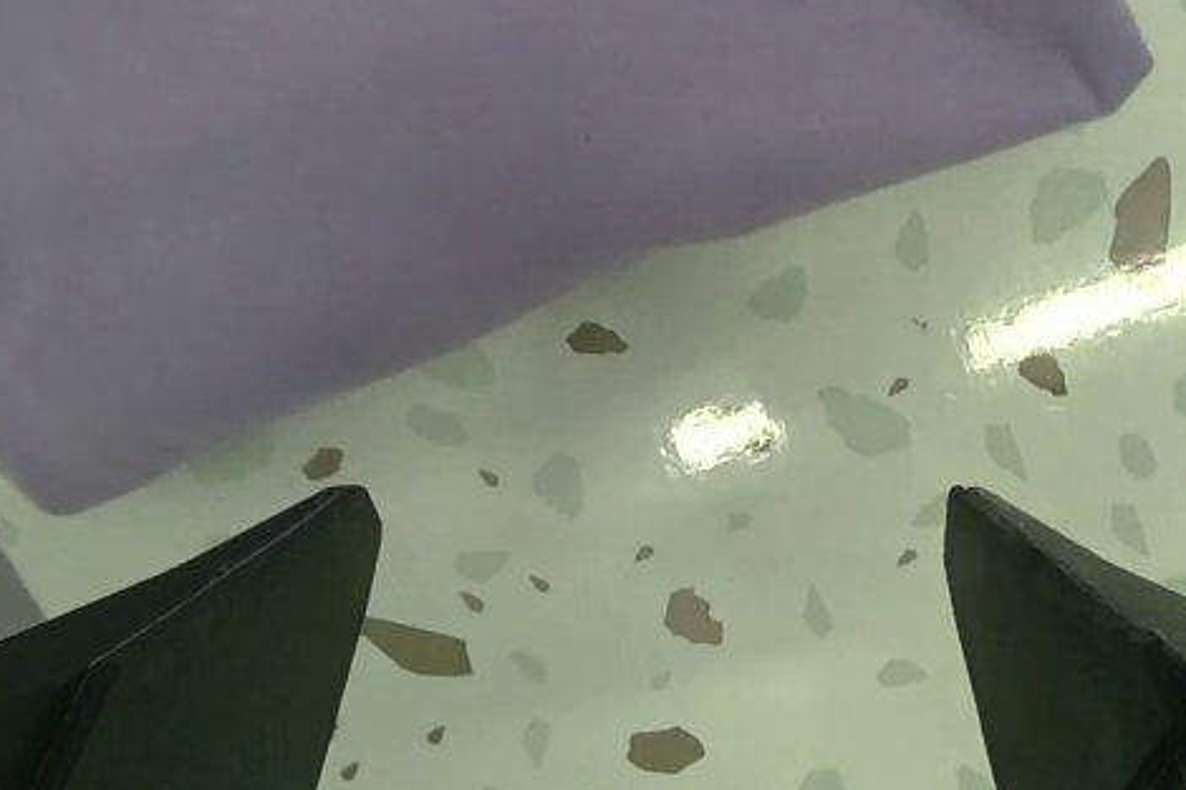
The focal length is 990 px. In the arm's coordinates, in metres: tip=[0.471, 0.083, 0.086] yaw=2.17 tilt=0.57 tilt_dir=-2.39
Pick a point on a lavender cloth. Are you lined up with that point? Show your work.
Lavender cloth: pixel (309, 44)
Going straight down, the gripper lands at: (697, 370)
Error right in the image ≈ -0.079 m
Error up in the image ≈ 0.067 m
Image right, in the arm's axes = (cos(yaw), sin(yaw)) = (cos(2.17), sin(2.17)) = (-0.564, 0.826)
Image up, in the arm's axes = (-sin(yaw), cos(yaw)) = (-0.826, -0.564)
Move = error right × image right + error up × image up = -0.079 × (-0.564, 0.826) + 0.067 × (-0.826, -0.564) = (-0.011, -0.103) m
Target = tip + move = (0.471, 0.083) + (-0.011, -0.103) = (0.460, -0.020) m
Length of the move = √((-0.011)² + (-0.103)²) = 0.104 m
Lined up (within 0.02 m)? 0.104 ≥ 0.02, so no
